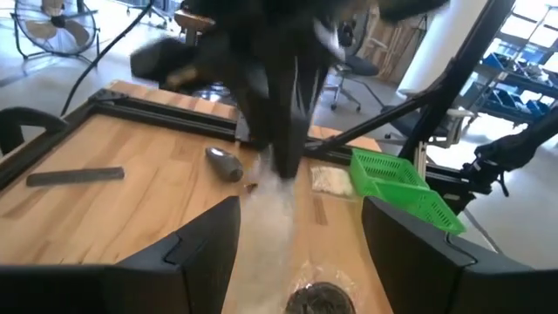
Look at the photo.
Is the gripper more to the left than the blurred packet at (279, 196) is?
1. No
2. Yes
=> 1. No
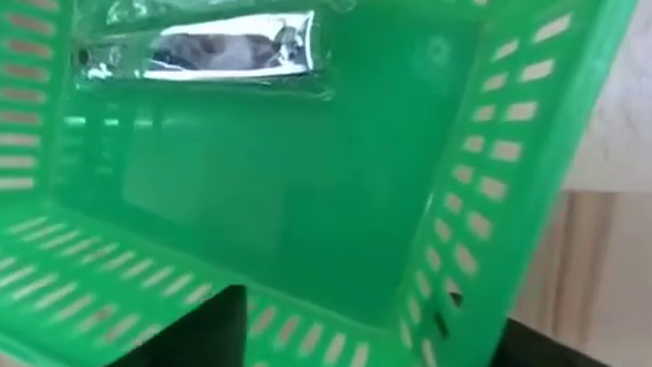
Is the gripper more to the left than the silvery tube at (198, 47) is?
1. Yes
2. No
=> 2. No
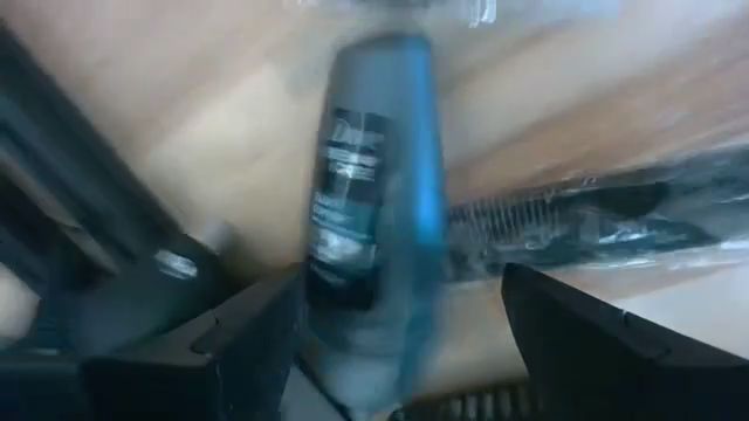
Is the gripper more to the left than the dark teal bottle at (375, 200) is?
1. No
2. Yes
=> 1. No
